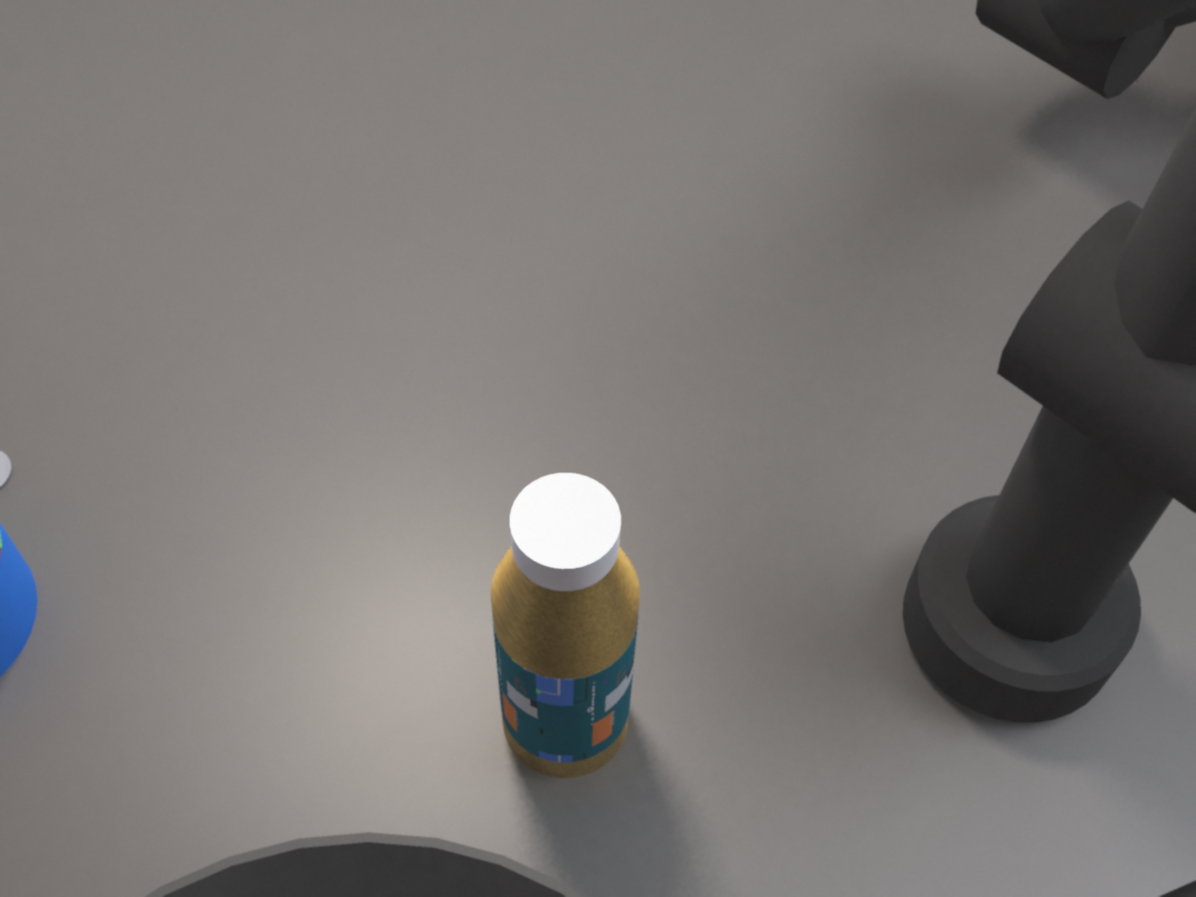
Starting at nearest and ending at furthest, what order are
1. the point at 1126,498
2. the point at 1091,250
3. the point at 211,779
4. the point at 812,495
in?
1. the point at 1091,250
2. the point at 1126,498
3. the point at 211,779
4. the point at 812,495

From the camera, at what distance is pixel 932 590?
49.2 cm

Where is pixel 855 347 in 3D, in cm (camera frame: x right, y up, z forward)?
(10.8, 4.2, 59.4)

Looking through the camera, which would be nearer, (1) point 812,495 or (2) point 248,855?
(2) point 248,855

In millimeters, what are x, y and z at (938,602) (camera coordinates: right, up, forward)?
(117, -53, 489)

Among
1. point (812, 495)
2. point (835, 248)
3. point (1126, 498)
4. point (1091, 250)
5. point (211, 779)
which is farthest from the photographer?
point (835, 248)

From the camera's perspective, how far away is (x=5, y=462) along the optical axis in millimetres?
552

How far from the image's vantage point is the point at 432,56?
68.6 centimetres

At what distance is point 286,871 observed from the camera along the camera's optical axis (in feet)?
1.41

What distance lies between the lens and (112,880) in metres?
0.47

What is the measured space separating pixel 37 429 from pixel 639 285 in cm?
25.2

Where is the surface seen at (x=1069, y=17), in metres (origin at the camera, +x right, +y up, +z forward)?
(0.178, 0.163, 0.538)

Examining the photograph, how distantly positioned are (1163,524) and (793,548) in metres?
0.14

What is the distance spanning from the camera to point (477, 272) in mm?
612

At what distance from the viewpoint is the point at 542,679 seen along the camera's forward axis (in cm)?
42.2

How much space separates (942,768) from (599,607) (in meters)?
0.16

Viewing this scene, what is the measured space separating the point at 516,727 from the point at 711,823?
0.07 m

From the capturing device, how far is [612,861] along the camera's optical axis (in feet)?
1.55

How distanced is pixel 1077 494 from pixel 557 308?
257mm

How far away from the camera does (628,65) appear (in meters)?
0.69

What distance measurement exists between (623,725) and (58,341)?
11.41 inches
